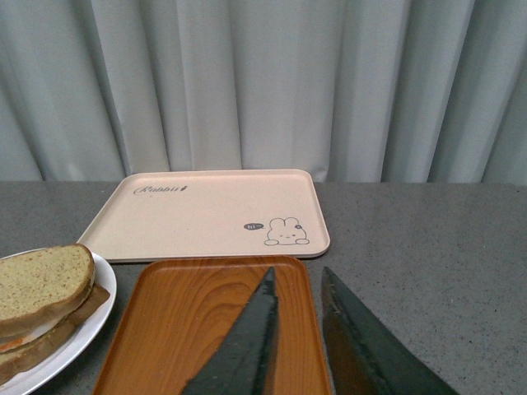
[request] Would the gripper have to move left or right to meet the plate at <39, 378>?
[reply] Left
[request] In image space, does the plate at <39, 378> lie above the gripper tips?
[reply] No
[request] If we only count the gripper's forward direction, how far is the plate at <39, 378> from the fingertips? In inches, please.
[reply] About 3.5 inches
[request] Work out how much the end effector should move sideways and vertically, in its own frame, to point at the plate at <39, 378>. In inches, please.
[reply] Left: 8.0 inches / down: 8.0 inches
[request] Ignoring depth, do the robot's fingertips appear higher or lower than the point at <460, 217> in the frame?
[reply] Lower
